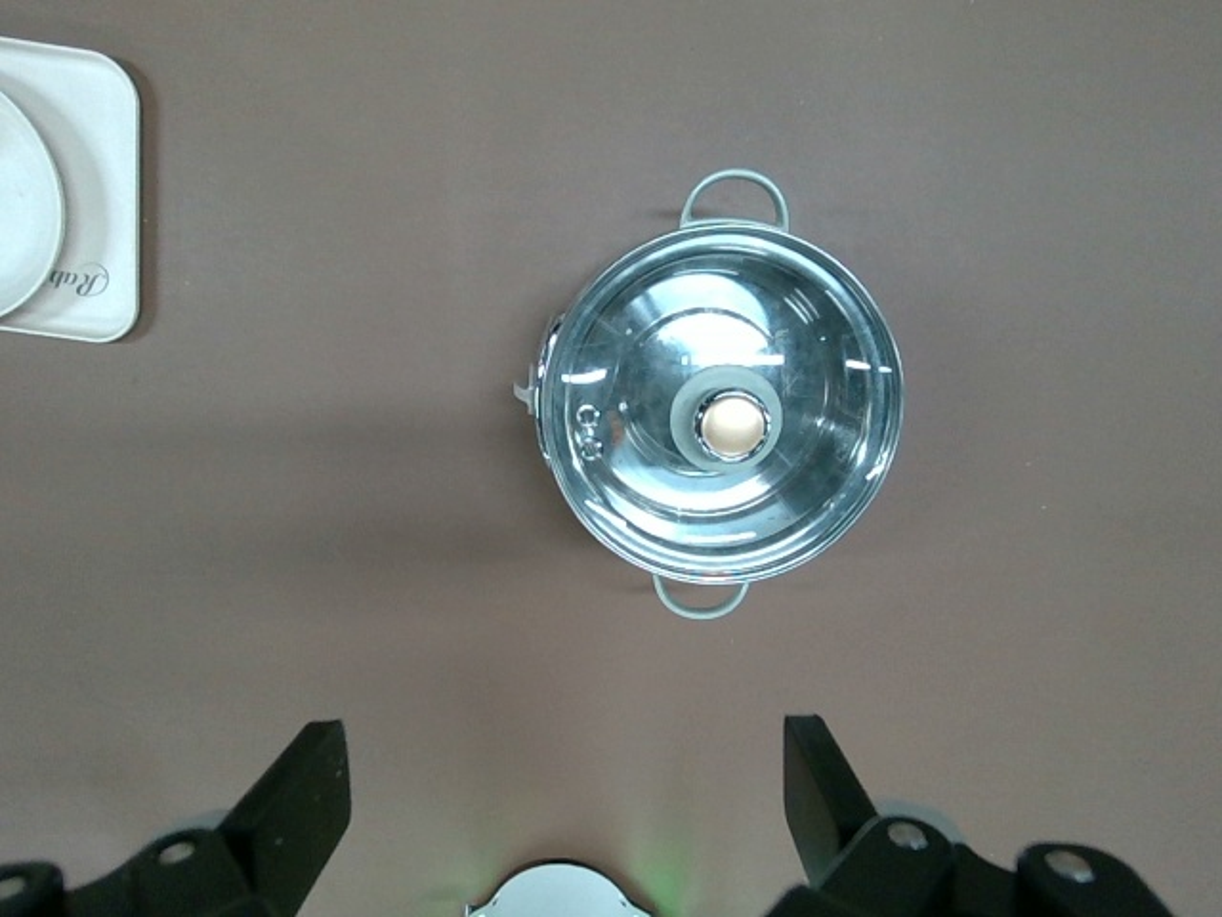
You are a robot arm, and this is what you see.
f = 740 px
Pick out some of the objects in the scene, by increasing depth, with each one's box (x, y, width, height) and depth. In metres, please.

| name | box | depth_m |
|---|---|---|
| white rounded object | [699, 394, 69, 66] | 0.442 |
| silver pot with glass lid | [516, 170, 387, 447] | 0.445 |

